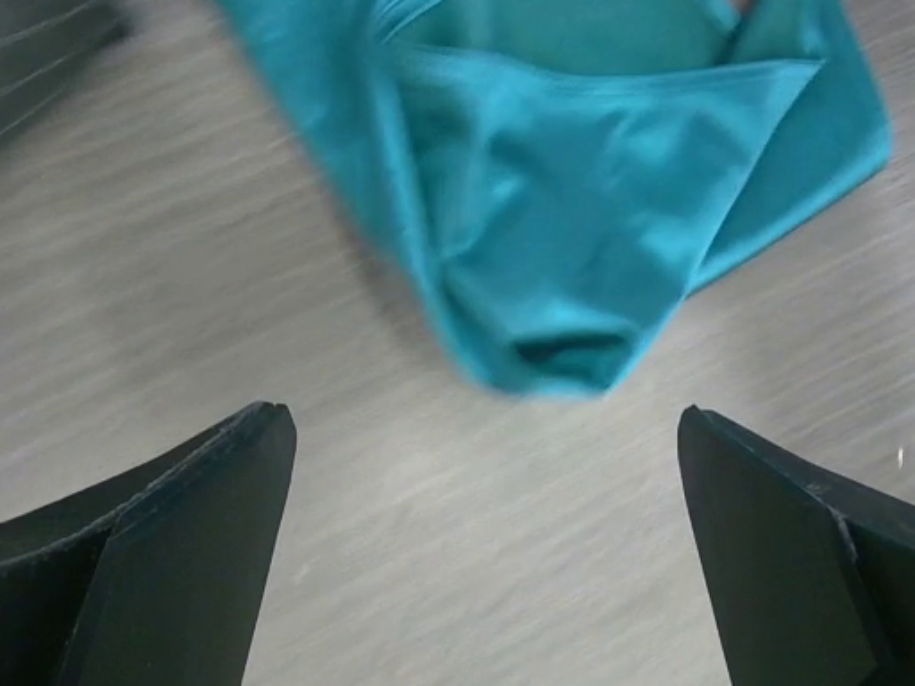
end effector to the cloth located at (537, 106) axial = 17 centimeters.
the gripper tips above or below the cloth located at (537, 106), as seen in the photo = Below.
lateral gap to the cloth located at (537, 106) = 2 centimeters right.
